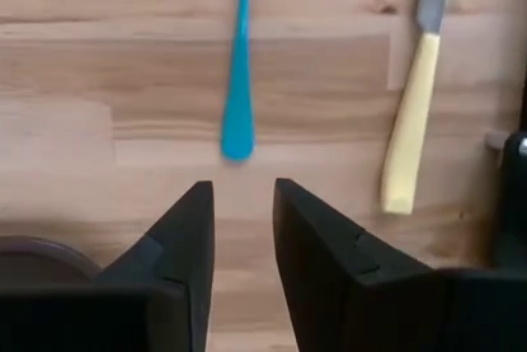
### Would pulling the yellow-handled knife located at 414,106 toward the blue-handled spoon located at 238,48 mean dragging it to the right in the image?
No.

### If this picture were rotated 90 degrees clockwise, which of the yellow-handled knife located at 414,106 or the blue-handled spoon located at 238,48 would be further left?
The yellow-handled knife.

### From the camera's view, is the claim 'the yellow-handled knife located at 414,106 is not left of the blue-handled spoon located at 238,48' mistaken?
No.

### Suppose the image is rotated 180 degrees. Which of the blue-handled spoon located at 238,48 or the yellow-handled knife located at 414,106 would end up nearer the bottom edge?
The blue-handled spoon.

